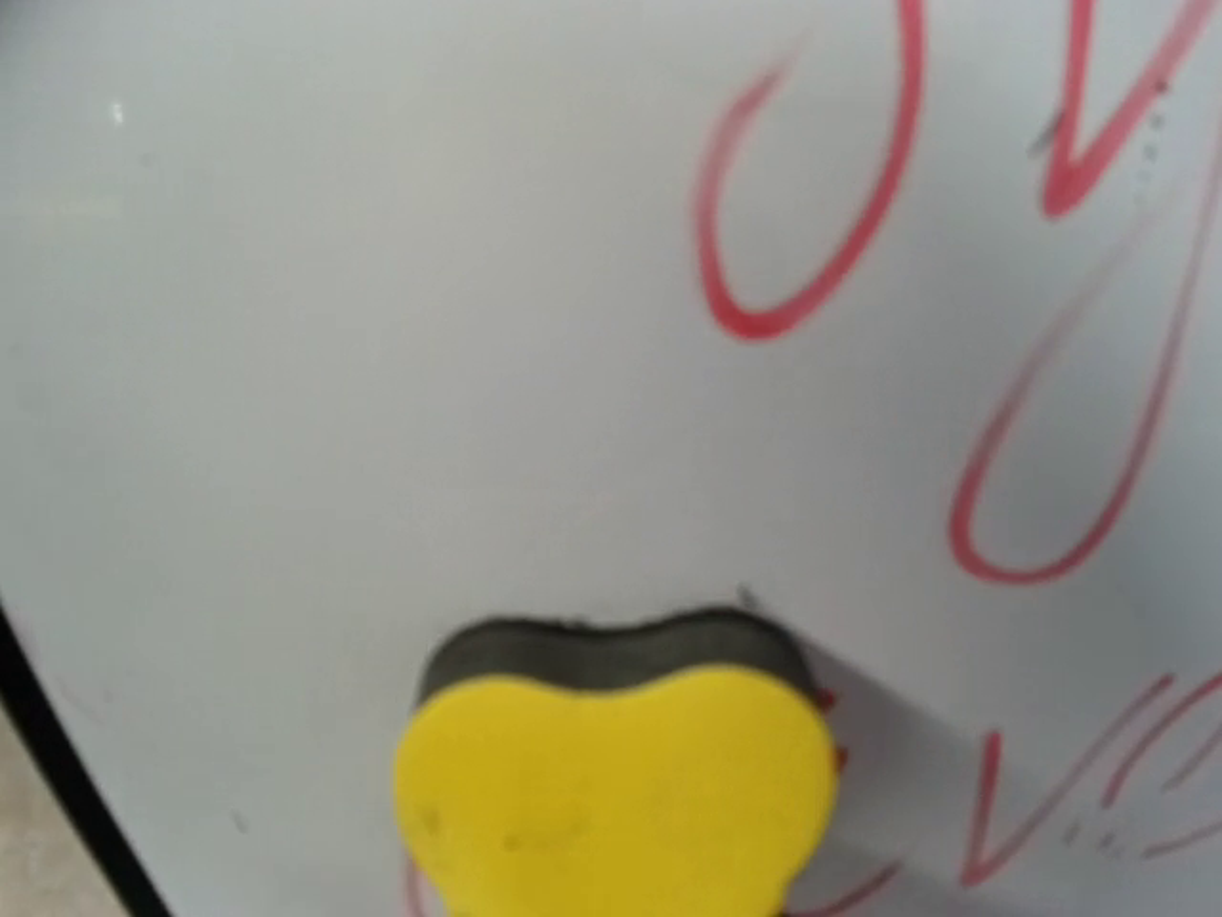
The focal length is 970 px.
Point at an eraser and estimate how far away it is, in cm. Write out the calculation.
Pixel: (615, 788)
Opposite edges: (396, 762), (837, 762)
Apparent size = 837 - 396 = 441 px
True size ≈ 3.6 cm
Depth = focal length · true size / apparent size = 970 · 3.6 / 441 = 7.9 cm
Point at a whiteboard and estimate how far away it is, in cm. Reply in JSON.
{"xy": [344, 325], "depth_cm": 8.6}
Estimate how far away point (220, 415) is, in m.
0.087
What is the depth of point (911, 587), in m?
0.097
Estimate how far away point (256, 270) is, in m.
0.083
